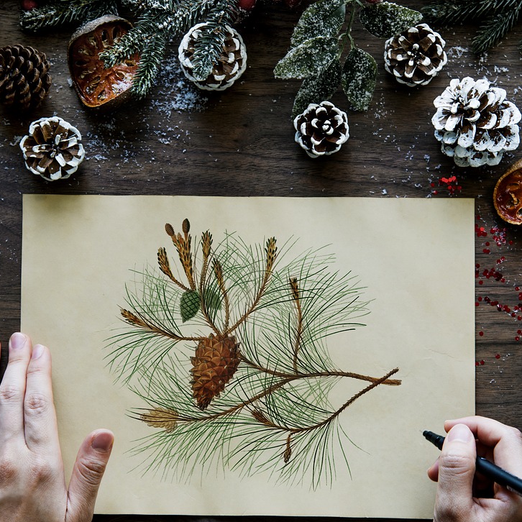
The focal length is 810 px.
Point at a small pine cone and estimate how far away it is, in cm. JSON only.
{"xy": [476, 122], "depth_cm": 54.0}
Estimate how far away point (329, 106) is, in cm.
54.6
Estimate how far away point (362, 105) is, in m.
0.54
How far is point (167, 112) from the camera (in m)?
0.56
